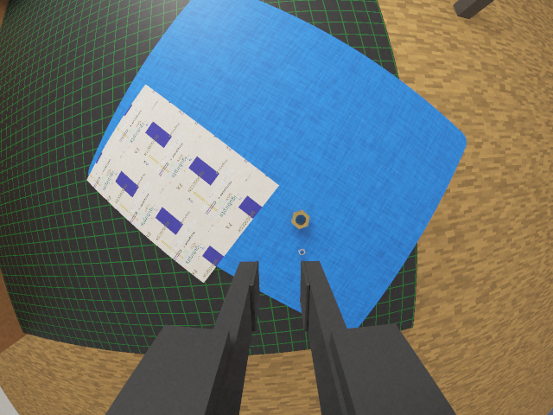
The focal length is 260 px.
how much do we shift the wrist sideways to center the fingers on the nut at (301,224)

right: 1.4 in

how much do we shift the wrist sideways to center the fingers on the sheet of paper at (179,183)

left: 6.4 in

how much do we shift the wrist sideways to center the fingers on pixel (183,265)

left: 6.5 in

